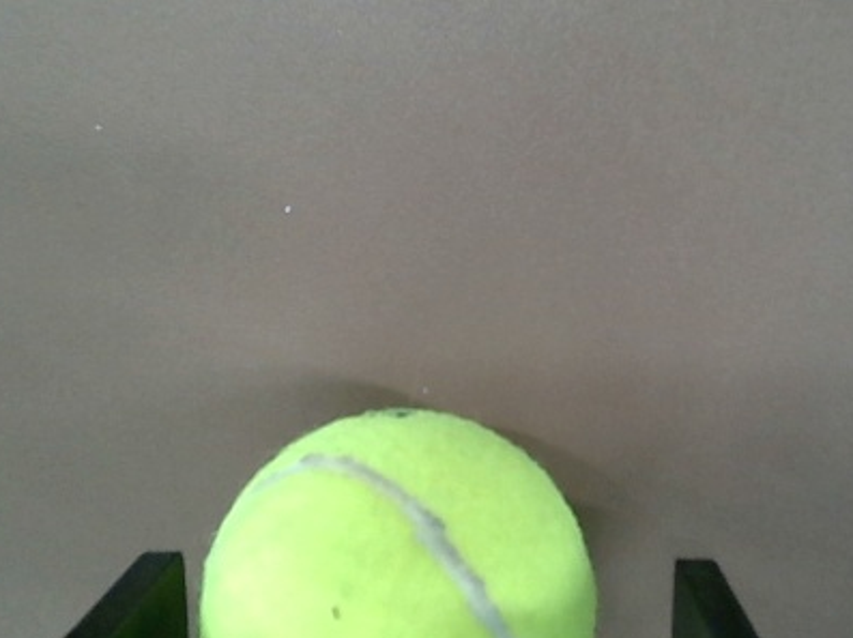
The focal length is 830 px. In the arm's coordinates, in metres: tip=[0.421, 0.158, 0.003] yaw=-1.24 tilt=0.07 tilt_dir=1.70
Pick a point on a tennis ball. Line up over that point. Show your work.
Tennis ball: at (398, 600)
Spot straight below the gripper: (436, 578)
Gap right in the picture ≈ -0.001 m
Gap up in the picture ≈ 0.016 m, after correcting for the viewing angle (in raw pixels, the point is below the landing spot)
Picture right, in the arm's axes = (cos(yaw), sin(yaw)) = (cos(-1.24), sin(-1.24)) = (0.325, -0.946)
Picture up, in the arm's axes = (-sin(yaw), cos(yaw)) = (0.946, 0.325)
Move = gap right × picture right + gap up × picture up = -0.001 × (0.325, -0.946) + 0.016 × (0.946, 0.325) = (0.015, 0.006) m
Target = tip + move = (0.421, 0.158) + (0.015, 0.006) = (0.436, 0.164) m
Length of the move = √(0.015² + 0.006²) = 0.016 m
Already lined up (within 0.02 m)? 0.016 < 0.02, so yes
